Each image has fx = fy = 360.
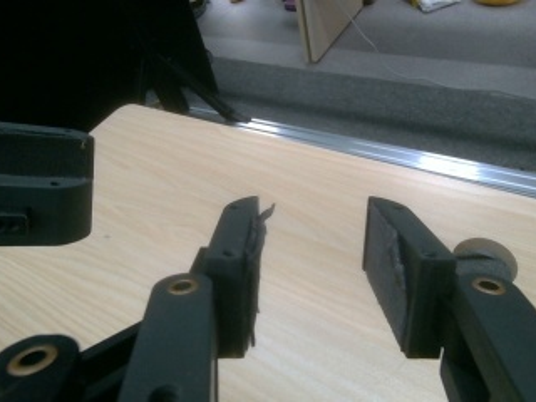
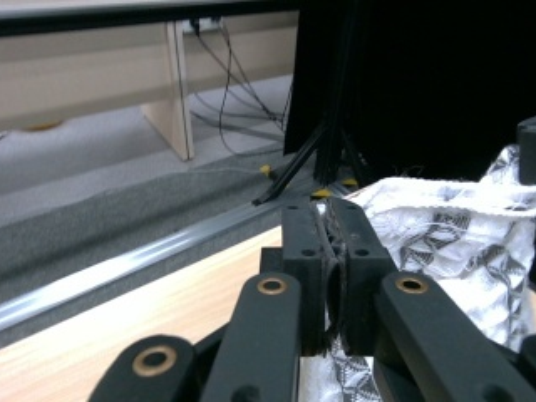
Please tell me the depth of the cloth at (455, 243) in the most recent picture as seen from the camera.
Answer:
Around 13.4 centimeters.
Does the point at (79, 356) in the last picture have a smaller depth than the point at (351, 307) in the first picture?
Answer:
No.
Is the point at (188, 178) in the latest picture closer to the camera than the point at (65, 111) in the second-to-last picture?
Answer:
No.
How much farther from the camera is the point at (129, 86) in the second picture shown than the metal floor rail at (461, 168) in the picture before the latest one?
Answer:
29.0 centimeters.
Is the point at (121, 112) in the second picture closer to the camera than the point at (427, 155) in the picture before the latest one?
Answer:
No.
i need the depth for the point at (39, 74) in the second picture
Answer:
Around 120.8 centimeters.
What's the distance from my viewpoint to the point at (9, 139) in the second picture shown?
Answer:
Around 176.4 centimeters.
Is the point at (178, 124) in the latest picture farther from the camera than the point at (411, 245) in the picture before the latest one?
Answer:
Yes.
